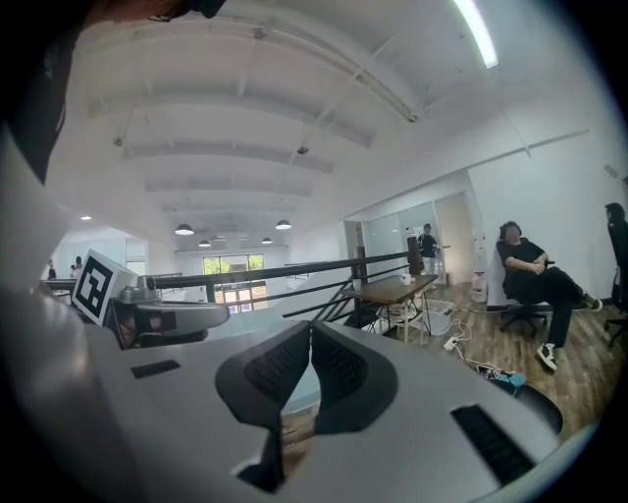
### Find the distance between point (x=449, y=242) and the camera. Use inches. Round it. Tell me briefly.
Along the camera's viewing axis, point (x=449, y=242) is 124 inches out.

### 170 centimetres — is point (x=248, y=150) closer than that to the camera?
no

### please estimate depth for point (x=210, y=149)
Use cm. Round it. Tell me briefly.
Seen from the camera, point (x=210, y=149) lies at a depth of 267 centimetres.

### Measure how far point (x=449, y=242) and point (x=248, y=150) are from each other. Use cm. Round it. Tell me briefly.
The distance from point (x=449, y=242) to point (x=248, y=150) is 571 centimetres.

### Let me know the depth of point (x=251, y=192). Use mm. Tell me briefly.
Looking through the camera, point (x=251, y=192) is about 4490 millimetres away.

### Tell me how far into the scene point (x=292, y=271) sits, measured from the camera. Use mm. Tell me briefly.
Measured from the camera, point (x=292, y=271) is 1270 millimetres away.

